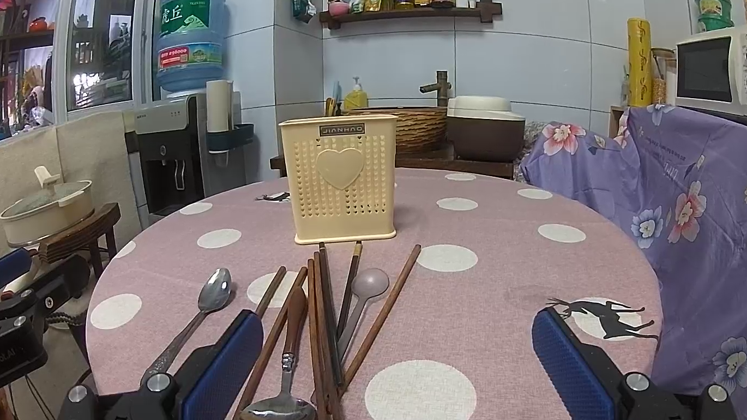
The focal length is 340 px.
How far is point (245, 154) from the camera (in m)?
1.184
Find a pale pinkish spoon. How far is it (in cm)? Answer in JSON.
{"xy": [366, 295], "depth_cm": 30.3}
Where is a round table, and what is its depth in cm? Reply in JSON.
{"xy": [505, 300], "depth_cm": 29.5}
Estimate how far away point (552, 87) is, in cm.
123.1
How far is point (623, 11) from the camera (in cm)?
101.6
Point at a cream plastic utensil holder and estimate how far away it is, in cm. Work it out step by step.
Pixel: (342, 186)
Opposite edges: (337, 117), (345, 241)
Apparent span = sqrt((345 - 337)**2 + (241 - 117)**2) = 124 px
Actual span ~ 15.7 cm
Depth = focal length * actual span / apparent span = 340 * 15.7 / 124 = 43.0 cm
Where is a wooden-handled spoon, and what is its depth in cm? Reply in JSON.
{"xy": [284, 388], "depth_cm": 19.8}
